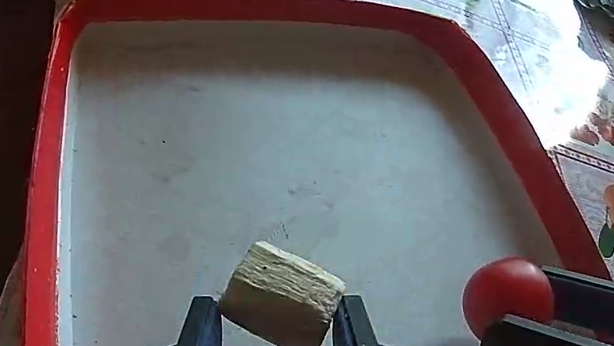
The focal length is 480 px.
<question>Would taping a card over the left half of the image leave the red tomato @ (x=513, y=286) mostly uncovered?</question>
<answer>yes</answer>
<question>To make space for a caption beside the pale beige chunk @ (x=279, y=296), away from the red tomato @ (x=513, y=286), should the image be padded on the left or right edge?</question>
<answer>left</answer>
